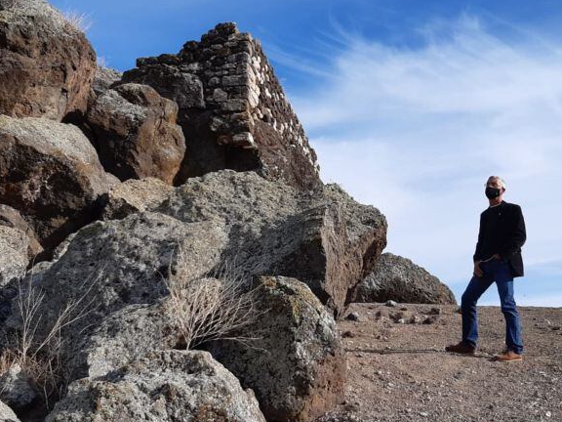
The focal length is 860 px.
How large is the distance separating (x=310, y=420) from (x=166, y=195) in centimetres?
378

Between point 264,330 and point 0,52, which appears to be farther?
point 0,52

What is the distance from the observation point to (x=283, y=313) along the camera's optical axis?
5192 millimetres

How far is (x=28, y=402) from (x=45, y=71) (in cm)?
453

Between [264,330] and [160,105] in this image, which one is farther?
[160,105]

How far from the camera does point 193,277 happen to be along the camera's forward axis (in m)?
5.81

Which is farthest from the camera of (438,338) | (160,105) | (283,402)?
(160,105)

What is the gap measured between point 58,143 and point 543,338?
4.95m

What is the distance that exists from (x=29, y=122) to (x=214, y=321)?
374 cm

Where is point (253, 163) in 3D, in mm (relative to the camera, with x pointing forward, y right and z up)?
(10771, -347, 591)

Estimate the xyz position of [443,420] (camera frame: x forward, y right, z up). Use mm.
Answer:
(5264, 990, -1275)

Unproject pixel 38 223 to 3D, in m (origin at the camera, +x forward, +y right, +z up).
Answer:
(7.94, -2.22, -0.11)

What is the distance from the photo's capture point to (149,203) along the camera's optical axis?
8.10 metres

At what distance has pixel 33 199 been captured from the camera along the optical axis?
7878 millimetres

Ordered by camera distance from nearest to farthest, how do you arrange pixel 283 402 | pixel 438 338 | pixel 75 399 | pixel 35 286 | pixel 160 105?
pixel 75 399 → pixel 283 402 → pixel 35 286 → pixel 438 338 → pixel 160 105

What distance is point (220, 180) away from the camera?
24.3 ft

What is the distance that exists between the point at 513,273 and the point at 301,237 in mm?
2105

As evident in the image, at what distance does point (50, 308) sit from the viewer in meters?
5.84

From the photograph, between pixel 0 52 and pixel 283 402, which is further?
pixel 0 52

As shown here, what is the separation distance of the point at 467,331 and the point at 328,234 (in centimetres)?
181

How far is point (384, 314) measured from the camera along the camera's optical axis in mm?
8808

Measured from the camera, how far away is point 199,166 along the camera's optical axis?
409 inches

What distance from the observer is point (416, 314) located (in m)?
8.98
